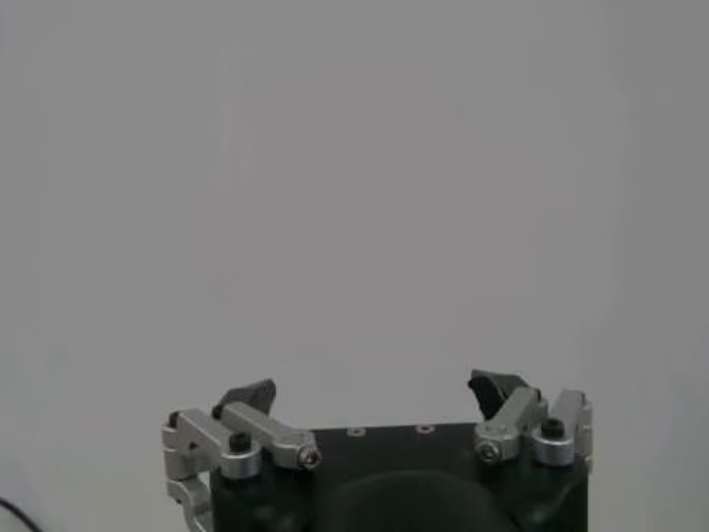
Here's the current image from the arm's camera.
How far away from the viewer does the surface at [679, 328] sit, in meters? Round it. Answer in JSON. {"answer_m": 0.42}
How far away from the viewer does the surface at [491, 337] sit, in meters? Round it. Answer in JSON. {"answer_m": 0.45}
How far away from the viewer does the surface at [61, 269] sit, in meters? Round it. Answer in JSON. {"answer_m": 0.51}
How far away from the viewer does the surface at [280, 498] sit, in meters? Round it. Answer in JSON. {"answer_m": 0.13}
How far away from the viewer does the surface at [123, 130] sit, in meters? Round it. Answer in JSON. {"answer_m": 0.49}
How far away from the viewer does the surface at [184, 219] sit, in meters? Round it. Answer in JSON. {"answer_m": 0.48}
